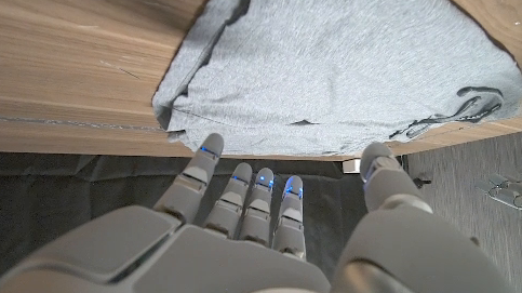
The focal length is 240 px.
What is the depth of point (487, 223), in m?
1.691
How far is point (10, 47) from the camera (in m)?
0.199
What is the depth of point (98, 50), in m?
0.209
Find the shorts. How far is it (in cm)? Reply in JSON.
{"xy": [334, 68], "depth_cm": 24.8}
